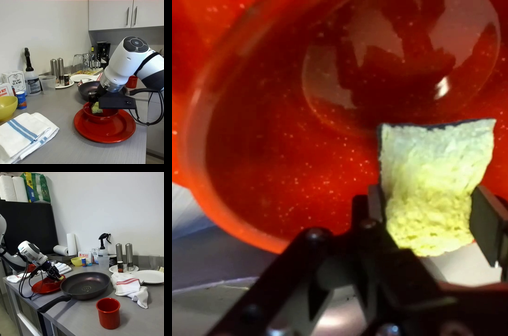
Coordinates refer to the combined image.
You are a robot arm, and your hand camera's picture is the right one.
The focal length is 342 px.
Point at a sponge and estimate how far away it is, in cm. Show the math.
Pixel: (437, 163)
Edges: (436, 126), (442, 254)
Size in pixels = sqrt((442 - 436)^2 + (254 - 126)^2) = 128 px
True size: about 6.3 cm
Depth = focal length * true size / size in pixels = 342 * 6.3 / 128 = 16.8 cm
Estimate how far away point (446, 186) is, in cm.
15.9
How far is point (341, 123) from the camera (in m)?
0.185
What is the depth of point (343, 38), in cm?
14.9
